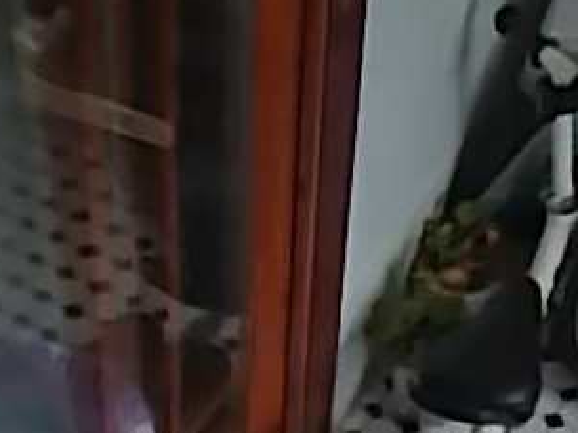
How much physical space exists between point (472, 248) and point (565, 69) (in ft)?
0.977

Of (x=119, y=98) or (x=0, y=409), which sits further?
(x=119, y=98)

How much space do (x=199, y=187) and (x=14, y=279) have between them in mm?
282

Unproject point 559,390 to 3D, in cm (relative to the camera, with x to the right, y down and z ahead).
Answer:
(34.0, 21.8, 183.7)

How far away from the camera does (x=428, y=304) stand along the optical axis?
1.724 m

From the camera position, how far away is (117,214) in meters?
2.036

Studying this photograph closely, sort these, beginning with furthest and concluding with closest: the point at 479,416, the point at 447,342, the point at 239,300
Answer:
the point at 239,300, the point at 447,342, the point at 479,416

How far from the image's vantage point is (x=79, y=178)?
6.627 ft

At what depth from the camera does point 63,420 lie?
152.2cm

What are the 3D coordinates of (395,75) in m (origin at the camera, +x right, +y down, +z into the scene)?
(0.122, -0.160, 1.668)

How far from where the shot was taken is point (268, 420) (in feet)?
5.246

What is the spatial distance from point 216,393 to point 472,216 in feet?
1.351

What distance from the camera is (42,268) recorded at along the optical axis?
1.982 m

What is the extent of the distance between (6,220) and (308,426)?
1.974 feet

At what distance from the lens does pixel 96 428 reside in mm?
1455

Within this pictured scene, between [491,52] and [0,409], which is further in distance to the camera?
[491,52]

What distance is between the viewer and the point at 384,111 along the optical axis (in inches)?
66.27

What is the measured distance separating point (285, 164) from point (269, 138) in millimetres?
29

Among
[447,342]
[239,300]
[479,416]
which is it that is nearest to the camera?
[479,416]

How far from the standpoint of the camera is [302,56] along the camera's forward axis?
52.89 inches

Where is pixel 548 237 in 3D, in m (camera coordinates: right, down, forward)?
(0.315, 0.026, 1.779)

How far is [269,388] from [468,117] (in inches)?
19.65
